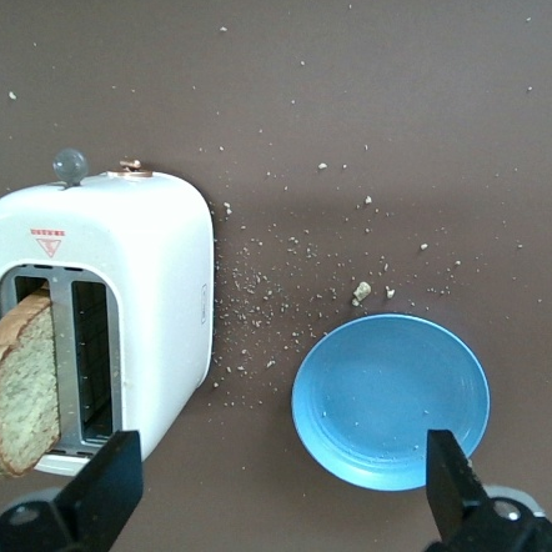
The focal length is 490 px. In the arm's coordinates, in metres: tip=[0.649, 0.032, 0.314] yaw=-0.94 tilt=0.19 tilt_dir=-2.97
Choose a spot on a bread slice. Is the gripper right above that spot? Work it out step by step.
Bread slice: pixel (8, 377)
Where the gripper would land: (332, 236)
Gap right in the image ≈ -0.190 m
Gap up in the image ≈ -0.041 m
Image right, in the arm's axes = (cos(yaw), sin(yaw)) = (cos(-0.94), sin(-0.94)) = (0.590, -0.808)
Image up, in the arm's axes = (-sin(yaw), cos(yaw)) = (0.808, 0.590)
Move = gap right × image right + gap up × image up = -0.190 × (0.590, -0.808) + (-0.041) × (0.808, 0.590) = (-0.145, 0.129) m
Goal = tip + move = (0.649, 0.032) + (-0.145, 0.129) = (0.504, 0.161) m
Length of the move = √((-0.145)² + 0.129²) = 0.194 m
Lined up (within 0.02 m)? 0.194 ≥ 0.02, so no
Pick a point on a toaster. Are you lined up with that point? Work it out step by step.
Toaster: pixel (116, 240)
Where the gripper would land: (332, 236)
Gap right in the image ≈ -0.135 m
Gap up in the image ≈ 0.034 m
Image right, in the arm's axes = (cos(yaw), sin(yaw)) = (cos(-0.94), sin(-0.94)) = (0.590, -0.808)
Image up, in the arm's axes = (-sin(yaw), cos(yaw)) = (0.808, 0.590)
Move = gap right × image right + gap up × image up = -0.135 × (0.590, -0.808) + 0.034 × (0.808, 0.590) = (-0.052, 0.129) m
Goal = tip + move = (0.649, 0.032) + (-0.052, 0.129) = (0.597, 0.161) m
Length of the move = √((-0.052)² + 0.129²) = 0.139 m
Lined up (within 0.02 m)? 0.139 ≥ 0.02, so no
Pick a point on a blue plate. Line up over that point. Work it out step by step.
Blue plate: pixel (389, 377)
Where the gripper would land: (332, 236)
Gap right in the image ≈ 0.056 m
Gap up in the image ≈ -0.146 m
Image right, in the arm's axes = (cos(yaw), sin(yaw)) = (cos(-0.94), sin(-0.94)) = (0.590, -0.808)
Image up, in the arm's axes = (-sin(yaw), cos(yaw)) = (0.808, 0.590)
Move = gap right × image right + gap up × image up = 0.056 × (0.590, -0.808) + (-0.146) × (0.808, 0.590) = (-0.085, -0.131) m
Goal = tip + move = (0.649, 0.032) + (-0.085, -0.131) = (0.564, -0.099) m
Length of the move = √((-0.085)² + (-0.131)²) = 0.156 m
Lined up before moving (within 0.02 m)? 0.156 ≥ 0.02, so no
